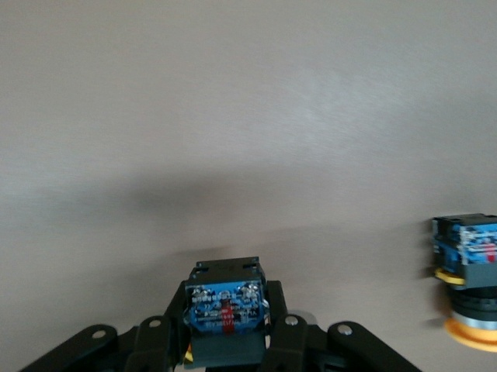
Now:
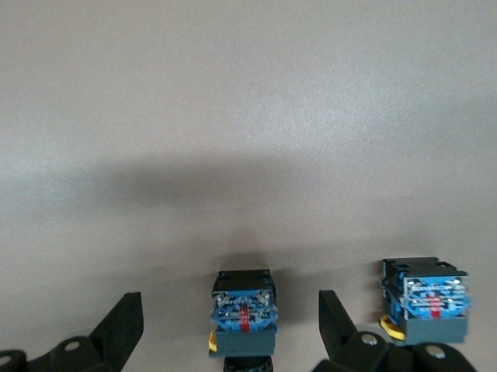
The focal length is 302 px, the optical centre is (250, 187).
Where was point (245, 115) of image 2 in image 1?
[303, 89]
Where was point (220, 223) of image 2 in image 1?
[283, 191]
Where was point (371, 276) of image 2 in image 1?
[421, 234]
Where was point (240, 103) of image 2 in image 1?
[299, 79]
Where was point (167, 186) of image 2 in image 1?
[233, 158]
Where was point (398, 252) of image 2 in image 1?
[446, 210]
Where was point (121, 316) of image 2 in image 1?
on the gripper
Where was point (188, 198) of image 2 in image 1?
[253, 169]
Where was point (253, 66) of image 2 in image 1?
[310, 45]
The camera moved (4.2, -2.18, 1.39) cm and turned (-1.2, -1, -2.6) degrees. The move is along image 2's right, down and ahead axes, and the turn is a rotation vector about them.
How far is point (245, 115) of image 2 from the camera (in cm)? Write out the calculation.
Match in image 1: (303, 89)
Lens distortion: small
Without the rotation = (303, 89) rotated by (1.2, 1, 2.6) degrees = (313, 84)
Disparity in x = 313 - 245 = 68 px
Pixels from centre = 313 - 250 = 63 px
Depth = (focal length × move right - pixels from centre × move ahead) / disparity = (302 × 4.2 - 63 × 1.39) / 68 = (1268.4 - 87.57) / 68 = 1180.83 / 68 = 17.4 cm
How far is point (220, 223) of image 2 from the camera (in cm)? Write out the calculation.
Match in image 1: (283, 191)
Lens distortion: small
Without the rotation = (283, 191) rotated by (1.2, 1, 2.6) degrees = (288, 186)
Disparity in x = 288 - 220 = 68 px
Pixels from centre = 288 - 250 = 38 px
Depth = (focal length × move right - pixels from centre × move ahead) / disparity = (302 × 4.2 - 38 × 1.39) / 68 = (1268.4 - 52.82) / 68 = 1215.58 / 68 = 17.9 cm
